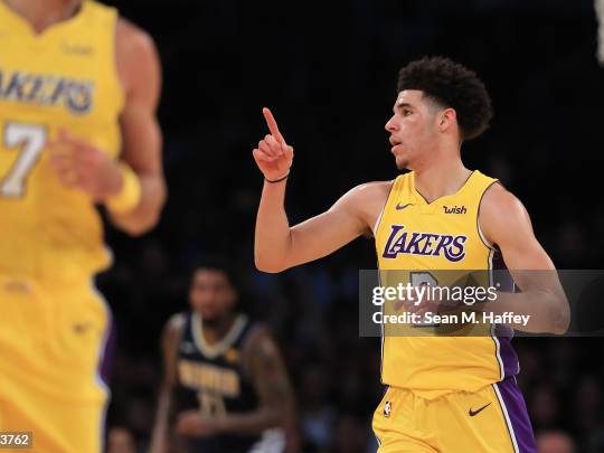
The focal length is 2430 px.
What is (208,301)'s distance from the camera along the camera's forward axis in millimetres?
13960

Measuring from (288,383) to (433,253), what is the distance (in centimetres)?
600

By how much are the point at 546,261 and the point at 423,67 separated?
935 millimetres

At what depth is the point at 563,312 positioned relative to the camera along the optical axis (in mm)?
7427

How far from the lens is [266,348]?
45.3 feet

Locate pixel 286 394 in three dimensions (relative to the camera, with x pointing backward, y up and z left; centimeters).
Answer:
(-1364, -94, 8)

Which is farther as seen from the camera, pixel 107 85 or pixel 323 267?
pixel 323 267

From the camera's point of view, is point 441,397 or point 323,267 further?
point 323,267

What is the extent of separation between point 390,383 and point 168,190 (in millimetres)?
13887

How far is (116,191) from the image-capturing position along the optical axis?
27.4 ft

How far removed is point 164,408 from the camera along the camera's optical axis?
14.0 metres

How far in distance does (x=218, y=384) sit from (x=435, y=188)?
588cm

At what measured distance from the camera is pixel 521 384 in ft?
57.8

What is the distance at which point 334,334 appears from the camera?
19703 millimetres

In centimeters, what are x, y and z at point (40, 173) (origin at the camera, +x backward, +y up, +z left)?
(-815, 18, 88)

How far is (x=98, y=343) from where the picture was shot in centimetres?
856

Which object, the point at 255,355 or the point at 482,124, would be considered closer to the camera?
the point at 482,124

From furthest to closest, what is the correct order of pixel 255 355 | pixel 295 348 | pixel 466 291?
1. pixel 295 348
2. pixel 255 355
3. pixel 466 291

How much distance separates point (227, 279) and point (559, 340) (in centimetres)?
492

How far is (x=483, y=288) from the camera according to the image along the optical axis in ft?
25.4

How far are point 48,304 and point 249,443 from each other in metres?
5.62

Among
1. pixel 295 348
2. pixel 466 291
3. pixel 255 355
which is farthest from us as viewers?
pixel 295 348

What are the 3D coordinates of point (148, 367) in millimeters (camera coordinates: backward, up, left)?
(-19138, -1109, 1210)
